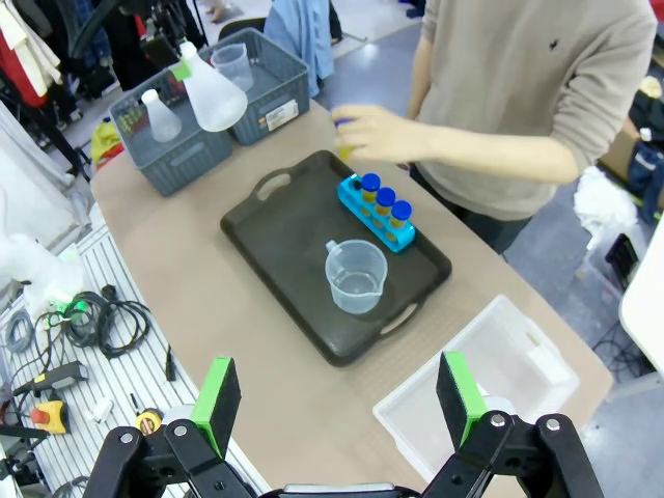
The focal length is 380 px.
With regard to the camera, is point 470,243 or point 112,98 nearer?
point 470,243

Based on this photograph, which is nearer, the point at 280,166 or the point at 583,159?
the point at 583,159

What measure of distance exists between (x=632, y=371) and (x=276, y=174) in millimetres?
1810

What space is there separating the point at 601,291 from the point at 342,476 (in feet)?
5.233

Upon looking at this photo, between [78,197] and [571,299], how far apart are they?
2.819 meters

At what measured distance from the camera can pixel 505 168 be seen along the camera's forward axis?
19.55 inches

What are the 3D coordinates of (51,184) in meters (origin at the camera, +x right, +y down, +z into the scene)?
(-1.674, -0.425, 1.779)

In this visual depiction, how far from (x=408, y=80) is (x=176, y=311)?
2141mm

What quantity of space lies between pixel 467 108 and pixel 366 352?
465 millimetres

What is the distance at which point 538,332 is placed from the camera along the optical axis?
0.555 meters

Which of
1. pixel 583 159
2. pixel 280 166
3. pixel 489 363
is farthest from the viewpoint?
pixel 280 166

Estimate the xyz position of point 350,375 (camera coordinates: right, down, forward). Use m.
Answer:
(0.030, 0.203, 0.622)

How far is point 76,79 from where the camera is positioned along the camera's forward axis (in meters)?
2.565

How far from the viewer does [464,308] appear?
0.657m

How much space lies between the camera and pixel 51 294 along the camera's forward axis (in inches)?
30.25

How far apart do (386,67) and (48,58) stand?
2.036m

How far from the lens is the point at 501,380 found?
1.940 feet

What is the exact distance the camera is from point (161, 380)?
76.6 centimetres

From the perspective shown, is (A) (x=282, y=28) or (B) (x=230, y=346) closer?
(B) (x=230, y=346)

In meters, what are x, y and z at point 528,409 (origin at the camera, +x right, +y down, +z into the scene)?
(0.344, 0.270, 0.563)

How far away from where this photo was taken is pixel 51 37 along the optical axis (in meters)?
1.188

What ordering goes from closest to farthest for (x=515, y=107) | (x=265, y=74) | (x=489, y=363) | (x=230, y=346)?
(x=515, y=107) → (x=489, y=363) → (x=230, y=346) → (x=265, y=74)

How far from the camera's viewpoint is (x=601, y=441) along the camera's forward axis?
124.1cm
